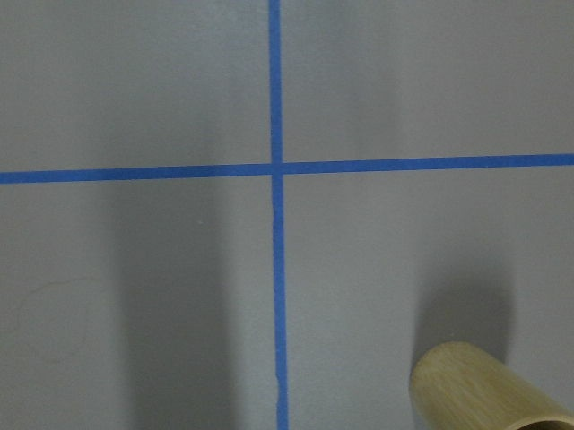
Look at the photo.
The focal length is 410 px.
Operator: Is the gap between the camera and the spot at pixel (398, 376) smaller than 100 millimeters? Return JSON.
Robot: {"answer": false}
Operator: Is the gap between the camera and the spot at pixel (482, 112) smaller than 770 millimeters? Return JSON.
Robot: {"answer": true}
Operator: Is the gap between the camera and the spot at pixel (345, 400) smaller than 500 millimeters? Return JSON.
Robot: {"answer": true}
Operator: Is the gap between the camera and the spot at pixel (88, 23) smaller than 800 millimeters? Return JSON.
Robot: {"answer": true}
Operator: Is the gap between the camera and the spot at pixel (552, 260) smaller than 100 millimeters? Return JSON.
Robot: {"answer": false}
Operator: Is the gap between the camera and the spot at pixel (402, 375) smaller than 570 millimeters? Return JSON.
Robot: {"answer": true}
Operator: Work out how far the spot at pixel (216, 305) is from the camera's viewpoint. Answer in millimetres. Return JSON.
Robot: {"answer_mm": 359}
